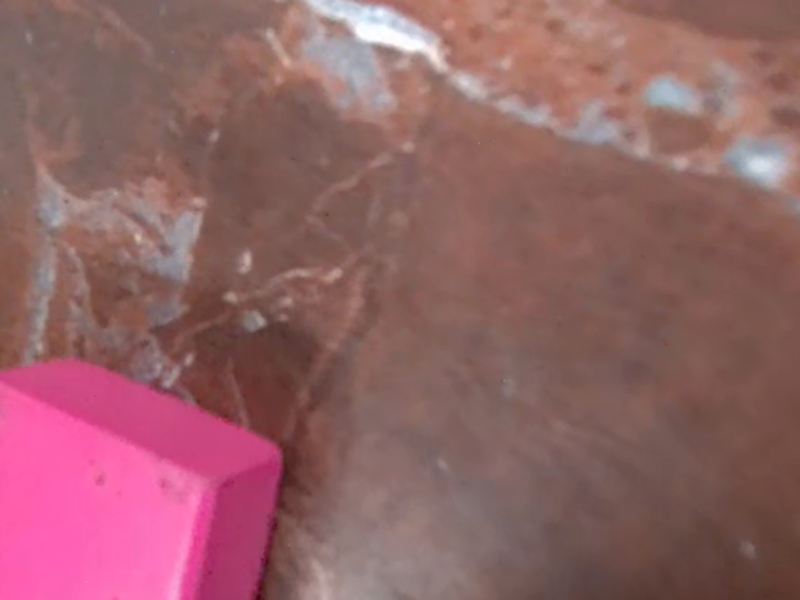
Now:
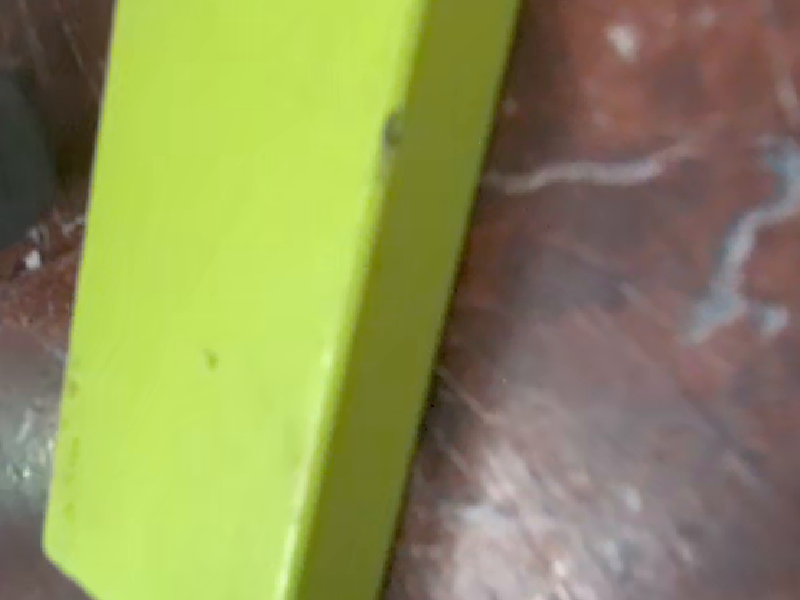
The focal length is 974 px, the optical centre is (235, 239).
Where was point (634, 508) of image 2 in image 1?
out of view
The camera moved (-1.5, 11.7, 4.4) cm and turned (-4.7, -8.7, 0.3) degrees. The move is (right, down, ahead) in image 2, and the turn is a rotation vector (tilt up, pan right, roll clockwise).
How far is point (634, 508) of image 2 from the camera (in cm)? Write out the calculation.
In image 1: out of view, so can't triangulate
Estimated depth ≈ 7.1 cm
